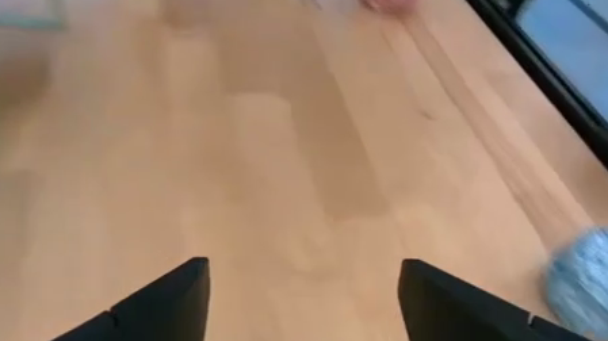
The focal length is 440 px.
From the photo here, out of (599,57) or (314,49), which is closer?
(314,49)

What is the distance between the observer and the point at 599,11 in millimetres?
2289

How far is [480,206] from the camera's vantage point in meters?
0.33

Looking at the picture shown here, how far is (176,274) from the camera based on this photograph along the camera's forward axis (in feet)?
0.30

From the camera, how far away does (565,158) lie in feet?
1.22

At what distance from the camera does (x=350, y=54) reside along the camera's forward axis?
1.389 feet

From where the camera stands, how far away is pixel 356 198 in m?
0.31

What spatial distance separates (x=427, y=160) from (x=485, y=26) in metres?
0.22

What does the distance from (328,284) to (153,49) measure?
264 millimetres

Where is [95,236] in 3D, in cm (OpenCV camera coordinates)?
(-13.2, 4.1, 26.3)

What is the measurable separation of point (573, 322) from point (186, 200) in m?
0.25

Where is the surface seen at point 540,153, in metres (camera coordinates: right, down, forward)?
(0.189, -0.013, 0.372)

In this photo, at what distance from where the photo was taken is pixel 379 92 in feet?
1.29

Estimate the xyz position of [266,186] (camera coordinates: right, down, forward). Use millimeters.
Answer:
(-27, 11, 309)

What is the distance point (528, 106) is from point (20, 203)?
0.41 m

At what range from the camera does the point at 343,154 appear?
33.9cm

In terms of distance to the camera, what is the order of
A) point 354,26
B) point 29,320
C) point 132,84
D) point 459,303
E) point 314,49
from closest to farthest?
point 459,303 → point 29,320 → point 132,84 → point 314,49 → point 354,26

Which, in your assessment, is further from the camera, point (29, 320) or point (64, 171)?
point (64, 171)

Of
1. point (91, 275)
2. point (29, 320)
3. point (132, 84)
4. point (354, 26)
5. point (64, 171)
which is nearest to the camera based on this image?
point (29, 320)

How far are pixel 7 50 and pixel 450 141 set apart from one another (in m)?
0.38

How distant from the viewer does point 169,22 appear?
1.374 ft

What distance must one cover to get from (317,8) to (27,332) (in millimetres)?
391
